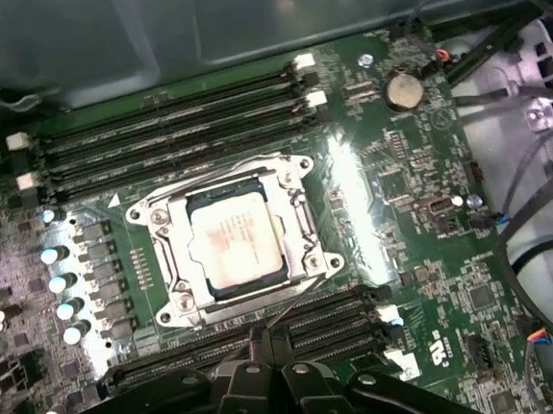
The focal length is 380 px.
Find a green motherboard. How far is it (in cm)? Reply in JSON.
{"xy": [421, 247], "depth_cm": 21.1}
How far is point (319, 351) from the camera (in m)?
0.198
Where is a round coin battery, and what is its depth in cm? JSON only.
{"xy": [402, 90], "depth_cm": 21.0}
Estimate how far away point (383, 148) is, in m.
0.213
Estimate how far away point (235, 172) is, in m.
0.204
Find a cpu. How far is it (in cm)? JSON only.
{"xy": [234, 244], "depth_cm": 19.5}
